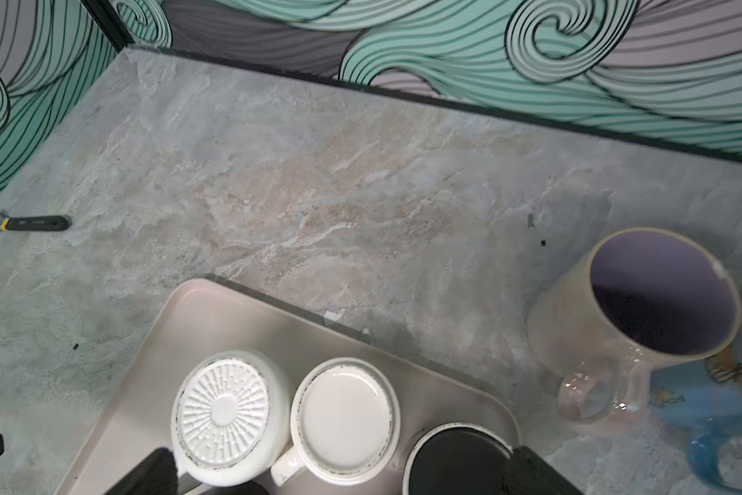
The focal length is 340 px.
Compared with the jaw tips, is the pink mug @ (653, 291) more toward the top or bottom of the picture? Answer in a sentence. The pink mug @ (653, 291) is nearer the top of the picture than the jaw tips.
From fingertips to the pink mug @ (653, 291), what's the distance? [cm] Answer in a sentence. Measured from the fingertips, the pink mug @ (653, 291) is 31.1 centimeters away.
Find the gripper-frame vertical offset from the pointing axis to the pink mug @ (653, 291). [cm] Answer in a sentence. For the arm to point straight at the pink mug @ (653, 291), its up/down shift in the gripper frame is 4.5 centimeters down.
